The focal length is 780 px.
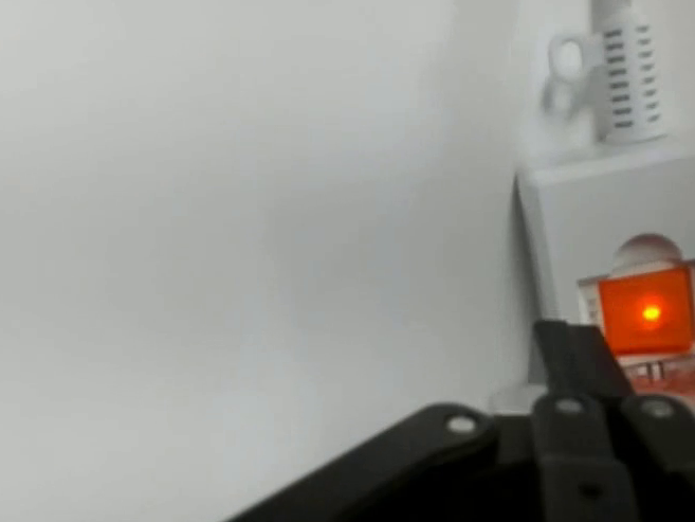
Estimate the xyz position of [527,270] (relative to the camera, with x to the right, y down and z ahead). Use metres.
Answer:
(0.051, 0.003, 0.214)

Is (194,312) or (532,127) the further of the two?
(194,312)

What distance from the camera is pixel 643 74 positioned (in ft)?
0.582

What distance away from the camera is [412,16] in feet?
0.671

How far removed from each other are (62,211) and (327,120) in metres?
0.082

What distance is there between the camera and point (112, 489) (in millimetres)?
253

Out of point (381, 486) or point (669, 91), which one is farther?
point (669, 91)

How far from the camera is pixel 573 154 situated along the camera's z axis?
0.653ft

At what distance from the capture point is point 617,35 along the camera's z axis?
7.03 inches

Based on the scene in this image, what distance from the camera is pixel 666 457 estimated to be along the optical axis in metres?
0.107

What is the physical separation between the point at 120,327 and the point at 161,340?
1.3cm

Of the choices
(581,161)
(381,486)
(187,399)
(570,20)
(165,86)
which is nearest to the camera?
(381,486)

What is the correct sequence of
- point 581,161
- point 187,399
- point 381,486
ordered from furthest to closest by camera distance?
point 187,399 → point 581,161 → point 381,486

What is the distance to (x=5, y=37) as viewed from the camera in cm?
22.4

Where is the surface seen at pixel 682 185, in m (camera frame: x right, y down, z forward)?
(0.074, -0.017, 0.165)

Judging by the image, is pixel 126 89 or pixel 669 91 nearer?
pixel 669 91

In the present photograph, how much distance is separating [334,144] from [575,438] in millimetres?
123

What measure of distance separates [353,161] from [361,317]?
0.045 meters

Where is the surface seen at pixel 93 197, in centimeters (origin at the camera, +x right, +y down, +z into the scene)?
(-7.1, -1.8, 23.1)

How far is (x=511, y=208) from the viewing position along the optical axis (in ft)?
0.693

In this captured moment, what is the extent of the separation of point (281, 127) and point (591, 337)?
0.106m

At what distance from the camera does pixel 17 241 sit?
23.8 cm

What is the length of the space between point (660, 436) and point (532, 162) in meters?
0.106
